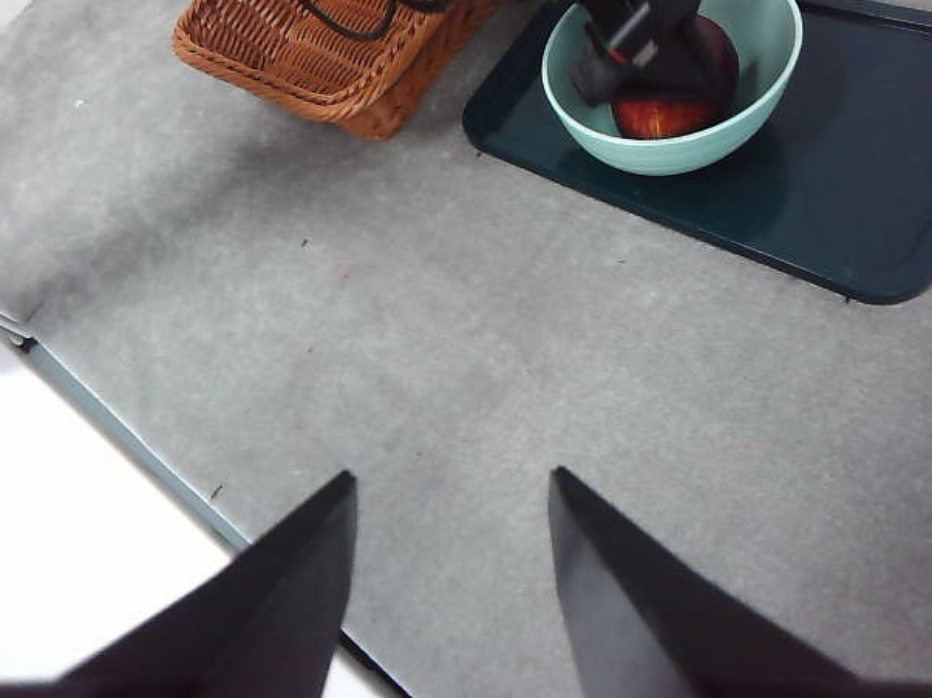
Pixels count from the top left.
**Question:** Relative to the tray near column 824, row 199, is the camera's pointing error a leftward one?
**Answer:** Yes

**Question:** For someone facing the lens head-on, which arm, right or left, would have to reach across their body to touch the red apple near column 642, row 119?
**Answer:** Right

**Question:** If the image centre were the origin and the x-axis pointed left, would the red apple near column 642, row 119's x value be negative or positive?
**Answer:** Negative

